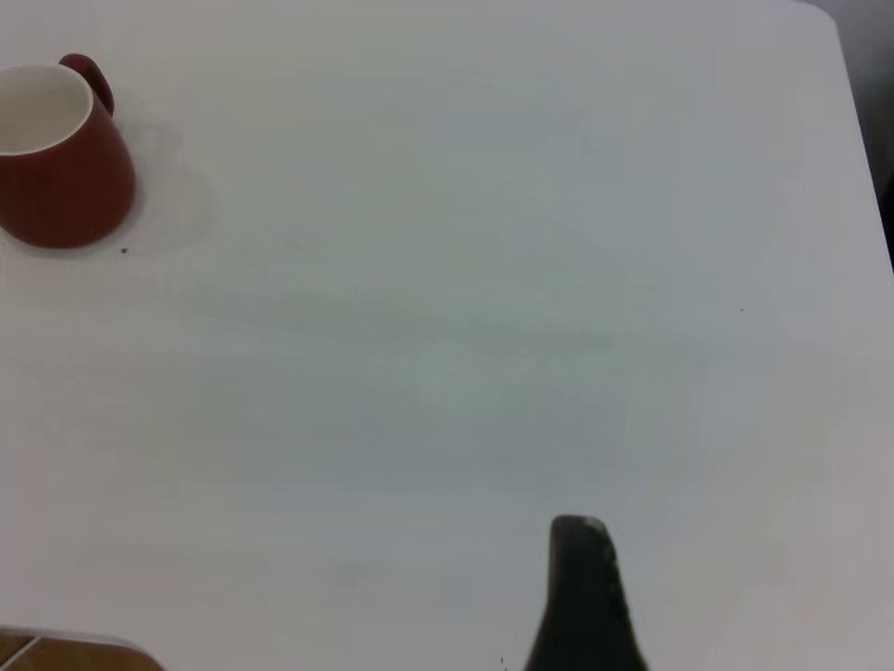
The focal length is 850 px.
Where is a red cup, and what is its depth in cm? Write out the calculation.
Location: (63, 175)
Edges: (67, 55), (67, 248)
Apparent span = 248 − 55 = 193 px
Physical span ≈ 12.4 cm
Depth = focal length × physical span ÷ apparent span = 850 × 12.4 ÷ 193 = 54.6 cm
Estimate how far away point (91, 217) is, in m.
0.542
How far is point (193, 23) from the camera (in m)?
0.674
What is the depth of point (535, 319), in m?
0.548
